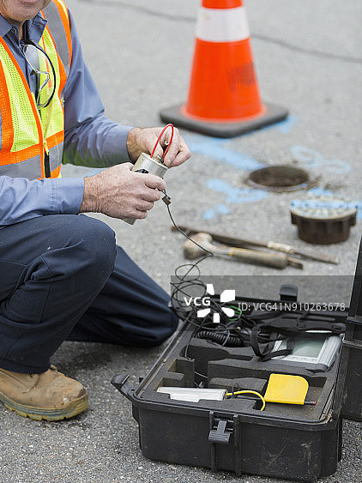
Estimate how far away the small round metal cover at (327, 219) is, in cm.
374.0
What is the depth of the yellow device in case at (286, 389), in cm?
248.0
